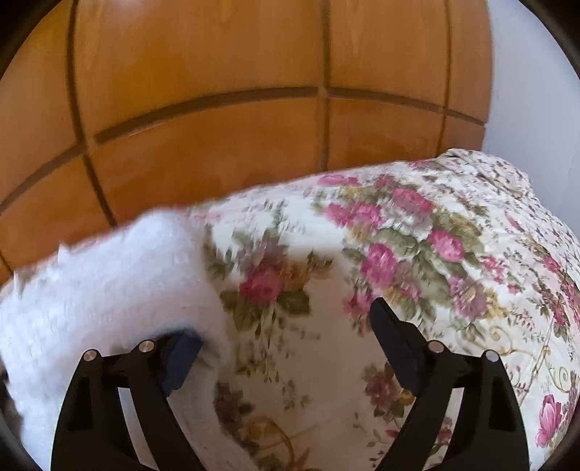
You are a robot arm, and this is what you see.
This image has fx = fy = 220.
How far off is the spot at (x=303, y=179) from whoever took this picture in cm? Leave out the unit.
33.1
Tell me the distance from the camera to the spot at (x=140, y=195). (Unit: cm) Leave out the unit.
28.0
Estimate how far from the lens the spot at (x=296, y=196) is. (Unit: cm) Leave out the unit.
26.9
